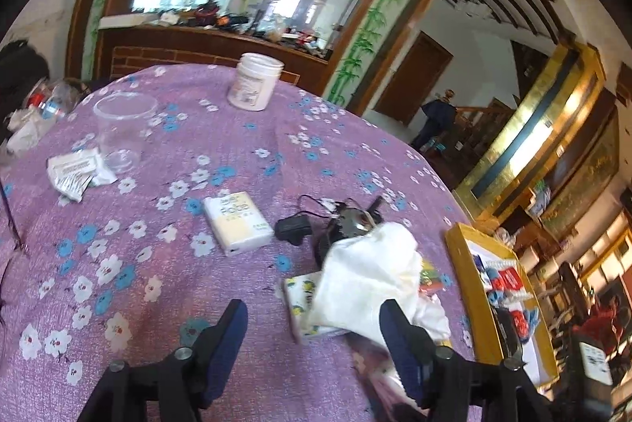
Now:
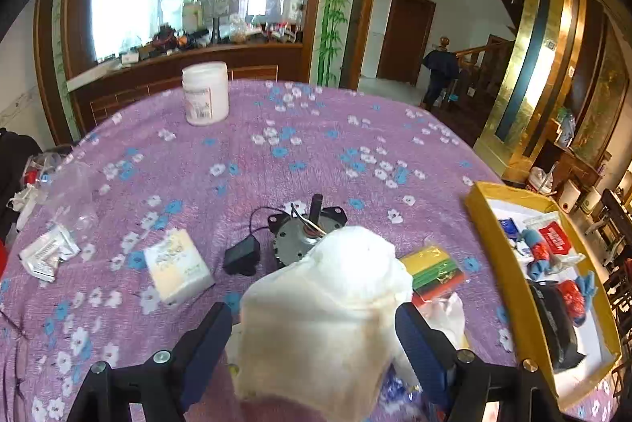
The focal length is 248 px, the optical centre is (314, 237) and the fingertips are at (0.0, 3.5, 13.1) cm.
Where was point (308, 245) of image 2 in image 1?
[360, 229]
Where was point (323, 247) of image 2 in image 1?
[384, 230]
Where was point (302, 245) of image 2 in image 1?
[356, 229]
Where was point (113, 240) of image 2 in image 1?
[159, 182]
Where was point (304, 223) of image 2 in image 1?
[361, 213]
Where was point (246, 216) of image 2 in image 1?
[293, 198]
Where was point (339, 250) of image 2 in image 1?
[392, 235]
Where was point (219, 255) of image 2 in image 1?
[273, 222]
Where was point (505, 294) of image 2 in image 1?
[468, 307]
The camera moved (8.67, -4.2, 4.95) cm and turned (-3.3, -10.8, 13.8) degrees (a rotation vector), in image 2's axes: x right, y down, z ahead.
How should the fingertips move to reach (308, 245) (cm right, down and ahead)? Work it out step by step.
Same point in image 1: (360, 229)
Lens distortion: small
Corrected for the turn = (360, 229) rotated by (3.3, 10.8, -13.8) degrees = (405, 197)
Parallax in x = 405 - 308 = 97 px
Pixels from centre = 405 - 314 = 91 px
Depth = (focal length · move right - pixels from centre · move ahead) / parallax = (248 · 8.67 - 91 · 4.95) / 97 = (2150.16 - 450.45) / 97 = 1699.71 / 97 = 17.5 cm
Right of the camera = (x - centre x) · depth / focal length = (308 - 314) · 17.5 / 248 = -0.4 cm
Down from the camera = (y - centre y) · depth / focal length = (245 - 237) · 17.5 / 248 = 0.6 cm
Offset = (right, down, depth) - fingertips = (-0.4, 0.6, 17.5) - (0.0, 3.5, 13.1) = (-0.4, -2.9, 4.4) cm
Would the fingertips close on that exact spot? no
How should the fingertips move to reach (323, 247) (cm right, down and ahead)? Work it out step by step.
Same point in image 1: (384, 230)
Lens distortion: small
Corrected for the turn = (384, 230) rotated by (3.3, 10.8, -13.8) degrees = (432, 191)
Parallax in x = 432 - 323 = 109 px
Pixels from centre = 432 - 314 = 118 px
Depth = (focal length · move right - pixels from centre · move ahead) / parallax = (248 · 8.67 - 118 · 4.95) / 109 = (2150.16 - 584.1) / 109 = 1566.06 / 109 = 14.4 cm
Right of the camera = (x - centre x) · depth / focal length = (323 - 314) · 14.4 / 248 = 0.5 cm
Down from the camera = (y - centre y) · depth / focal length = (247 - 237) · 14.4 / 248 = 0.6 cm
Offset = (right, down, depth) - fingertips = (0.5, 0.6, 14.4) - (0.0, 3.5, 13.1) = (0.5, -2.9, 1.3) cm
Would the fingertips close on that exact spot? no
